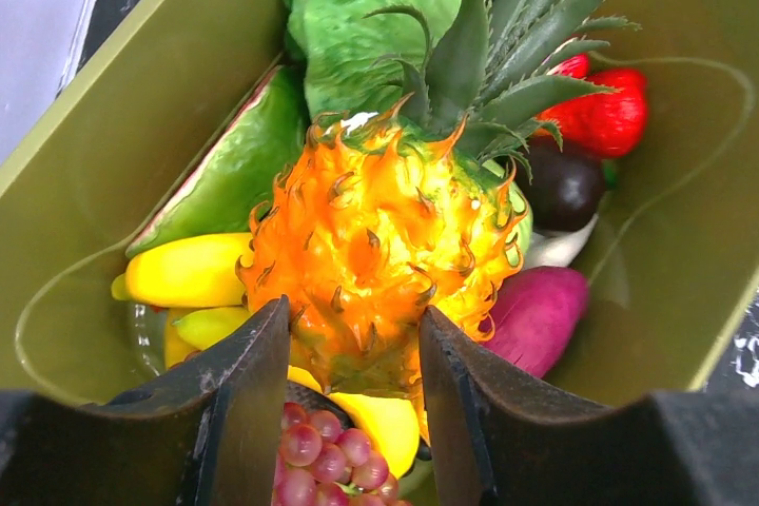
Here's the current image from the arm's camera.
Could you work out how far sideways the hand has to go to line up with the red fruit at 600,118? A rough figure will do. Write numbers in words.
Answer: fifteen centimetres to the right
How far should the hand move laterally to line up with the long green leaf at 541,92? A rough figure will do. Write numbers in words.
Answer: seven centimetres to the right
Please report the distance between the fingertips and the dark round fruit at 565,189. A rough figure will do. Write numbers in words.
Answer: nineteen centimetres
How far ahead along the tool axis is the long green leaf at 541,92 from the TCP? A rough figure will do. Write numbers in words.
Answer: seven centimetres
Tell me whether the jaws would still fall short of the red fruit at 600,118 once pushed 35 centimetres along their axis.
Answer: no
